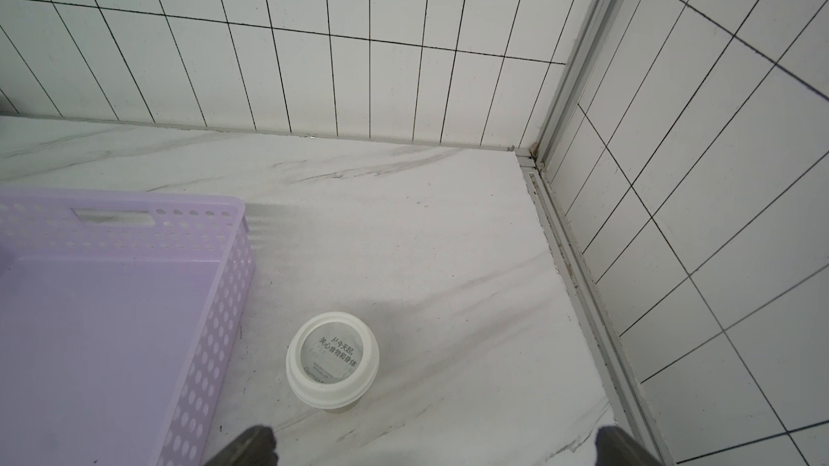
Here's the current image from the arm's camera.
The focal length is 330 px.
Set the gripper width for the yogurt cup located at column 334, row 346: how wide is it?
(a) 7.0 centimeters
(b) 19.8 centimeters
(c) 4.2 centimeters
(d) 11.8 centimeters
a
